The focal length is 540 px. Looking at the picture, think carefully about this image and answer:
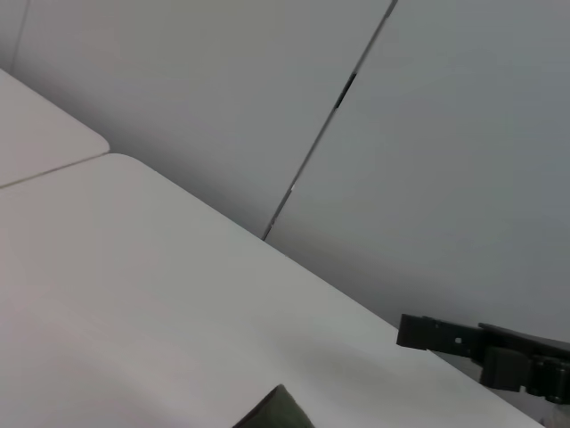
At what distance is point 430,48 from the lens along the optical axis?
53.8cm

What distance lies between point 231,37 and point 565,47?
0.333 meters

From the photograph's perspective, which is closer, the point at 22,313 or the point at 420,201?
the point at 22,313

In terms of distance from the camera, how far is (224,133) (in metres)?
0.643

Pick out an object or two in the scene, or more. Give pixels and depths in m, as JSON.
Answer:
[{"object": "grey panelled wall", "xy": [427, 135], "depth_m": 0.568}]

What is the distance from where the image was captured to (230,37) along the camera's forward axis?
601 mm

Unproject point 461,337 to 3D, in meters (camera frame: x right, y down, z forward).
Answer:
(0.120, 0.079, 0.359)

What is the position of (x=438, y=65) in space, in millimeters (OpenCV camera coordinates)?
(158, -151, 541)

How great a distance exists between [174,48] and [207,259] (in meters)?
0.257

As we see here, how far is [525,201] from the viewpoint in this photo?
56.1 cm

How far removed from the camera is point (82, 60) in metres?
0.670

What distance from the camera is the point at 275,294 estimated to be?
1.780ft

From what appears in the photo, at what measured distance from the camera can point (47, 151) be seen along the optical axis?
57.2 cm

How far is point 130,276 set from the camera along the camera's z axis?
469mm

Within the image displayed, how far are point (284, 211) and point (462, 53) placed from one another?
0.260 meters

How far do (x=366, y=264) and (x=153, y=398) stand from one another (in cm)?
33.4

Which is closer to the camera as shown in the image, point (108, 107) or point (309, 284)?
point (309, 284)
